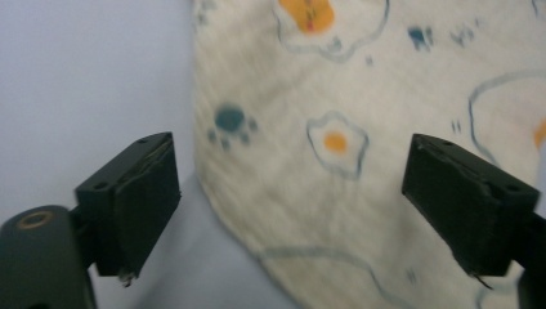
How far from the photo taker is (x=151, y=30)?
0.144 metres

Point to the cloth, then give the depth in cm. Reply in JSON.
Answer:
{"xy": [361, 97], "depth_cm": 13.5}

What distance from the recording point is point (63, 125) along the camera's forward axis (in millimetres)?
120

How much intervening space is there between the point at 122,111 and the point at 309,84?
0.087 metres

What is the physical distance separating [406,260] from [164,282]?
91 millimetres

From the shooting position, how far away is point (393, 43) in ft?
0.486

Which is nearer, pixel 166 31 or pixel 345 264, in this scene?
pixel 345 264

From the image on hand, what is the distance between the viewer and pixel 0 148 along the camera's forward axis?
11.4cm

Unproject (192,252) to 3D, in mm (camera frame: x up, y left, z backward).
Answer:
(-36, 30, -103)

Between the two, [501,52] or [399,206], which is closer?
[399,206]

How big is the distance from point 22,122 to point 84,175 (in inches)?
1.55

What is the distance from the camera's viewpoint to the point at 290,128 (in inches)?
4.95

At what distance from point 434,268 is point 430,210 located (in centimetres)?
3.7

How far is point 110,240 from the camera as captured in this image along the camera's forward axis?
2.53 inches

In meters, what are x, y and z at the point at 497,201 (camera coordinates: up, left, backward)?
(-0.011, -0.051, -0.063)

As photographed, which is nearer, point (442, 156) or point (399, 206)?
point (442, 156)

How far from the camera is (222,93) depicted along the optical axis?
12.8cm

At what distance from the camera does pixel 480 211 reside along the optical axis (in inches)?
2.61
